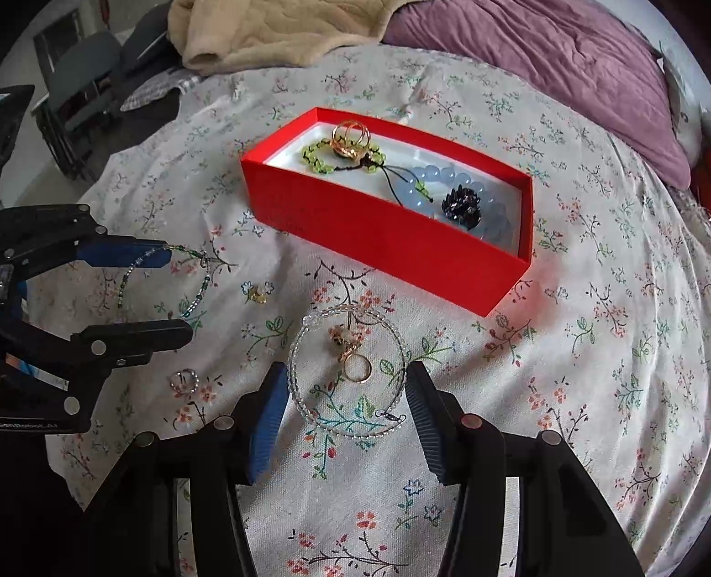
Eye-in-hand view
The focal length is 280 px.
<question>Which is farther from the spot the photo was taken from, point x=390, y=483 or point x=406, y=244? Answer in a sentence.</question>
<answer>Comparing how far point x=390, y=483 and point x=406, y=244 are from the camera, the farther is point x=406, y=244.</answer>
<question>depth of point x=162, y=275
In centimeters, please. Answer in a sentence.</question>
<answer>Point x=162, y=275 appears at a camera distance of 17.4cm.</answer>
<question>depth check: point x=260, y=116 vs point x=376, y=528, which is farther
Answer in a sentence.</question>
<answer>Of point x=260, y=116 and point x=376, y=528, the more remote from the camera is point x=260, y=116.</answer>
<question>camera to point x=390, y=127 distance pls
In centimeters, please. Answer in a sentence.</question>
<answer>The distance from the camera to point x=390, y=127 comes out to 18.7cm.</answer>
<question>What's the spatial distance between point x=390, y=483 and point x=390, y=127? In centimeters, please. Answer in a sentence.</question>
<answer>A string stretched from point x=390, y=483 to point x=390, y=127 would measure 23.1cm.</answer>
